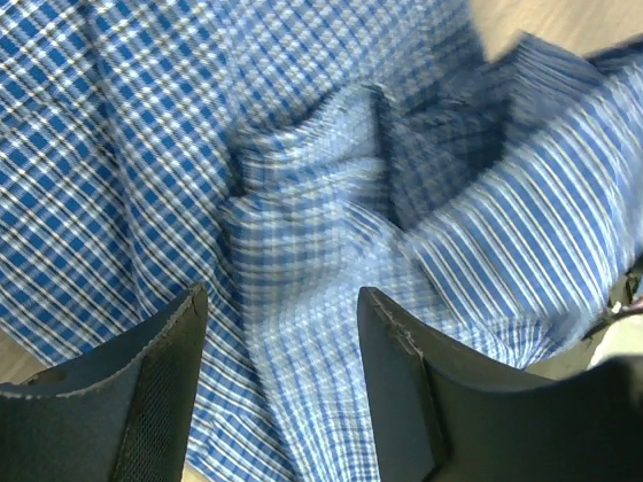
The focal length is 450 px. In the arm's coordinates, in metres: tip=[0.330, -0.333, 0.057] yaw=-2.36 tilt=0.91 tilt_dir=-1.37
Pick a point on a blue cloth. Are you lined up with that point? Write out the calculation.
Blue cloth: pixel (291, 134)
Spot straight below the gripper: (267, 285)
Error right in the picture ≈ 0.005 m
Error up in the picture ≈ 0.052 m
Picture right, in the arm's axes = (cos(yaw), sin(yaw)) = (cos(-2.36), sin(-2.36)) = (-0.710, -0.704)
Picture up, in the arm's axes = (-sin(yaw), cos(yaw)) = (0.704, -0.710)
Move = error right * picture right + error up * picture up = 0.005 * (-0.710, -0.704) + 0.052 * (0.704, -0.710) = (0.033, -0.040) m
Target = tip + move = (0.330, -0.333) + (0.033, -0.040) = (0.363, -0.373) m
Length of the move = sqrt(0.033^2 + (-0.040)^2) = 0.052 m
Lined up (within 0.02 m)? 0.052 >= 0.02, so no
